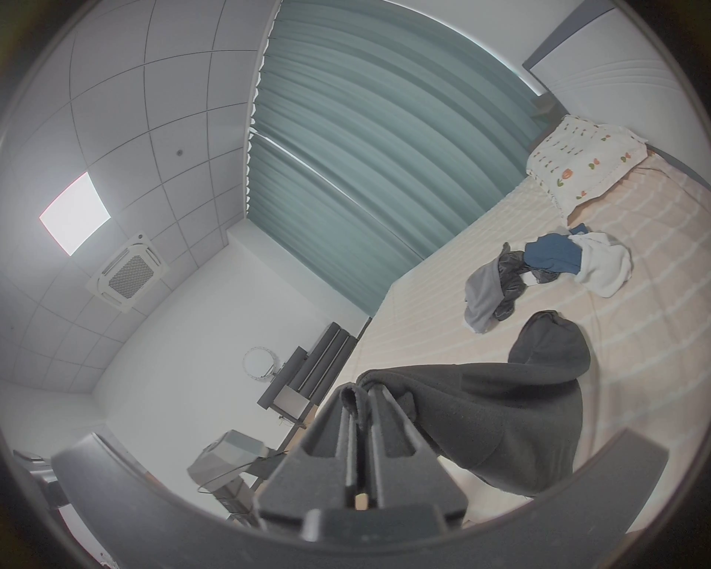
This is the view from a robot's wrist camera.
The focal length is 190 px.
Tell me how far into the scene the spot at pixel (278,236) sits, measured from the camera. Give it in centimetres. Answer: Close to 300.4 centimetres.
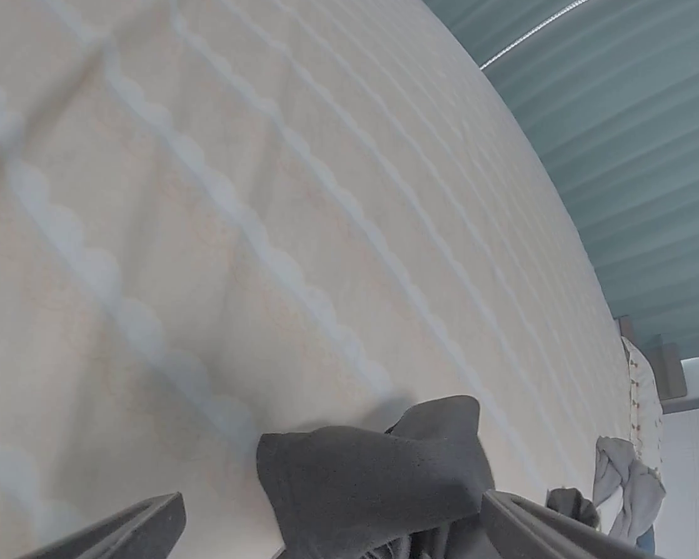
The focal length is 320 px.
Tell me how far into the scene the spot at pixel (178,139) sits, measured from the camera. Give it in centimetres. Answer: Close to 16.1 centimetres.
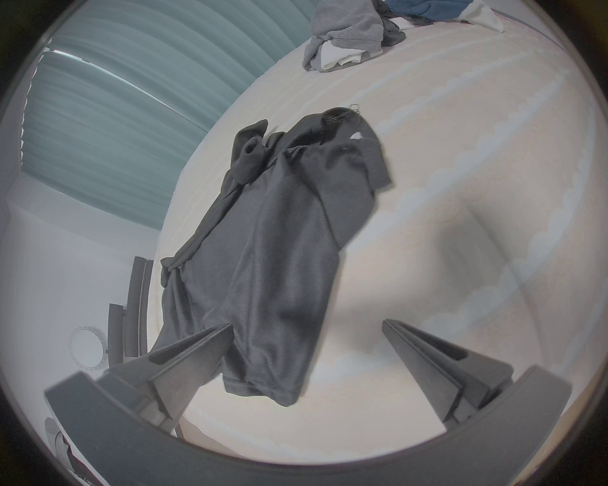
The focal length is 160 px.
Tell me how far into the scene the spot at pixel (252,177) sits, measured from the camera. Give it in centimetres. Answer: Close to 20.1 centimetres.
